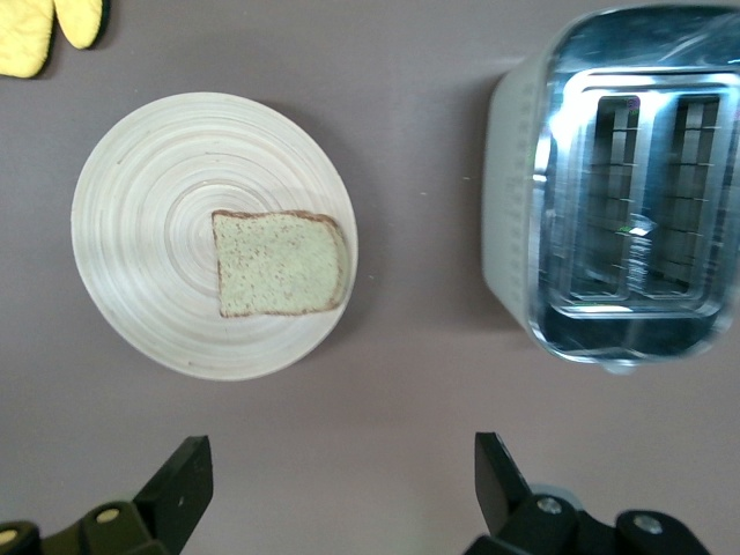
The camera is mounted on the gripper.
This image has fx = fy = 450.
Q: If the plate near (191, 155) were dragged vertically to the bottom of the photo, would the bottom-right quarter contain it?
A: no
Q: If you read the photo like a line of English text, does the toaster come before or after the middle?
A: after
Q: Would the toaster have to move leftward in the picture to reach its centre?
A: yes
Q: Is it false that the plate near (191, 155) sits left of the photo's centre?
A: no
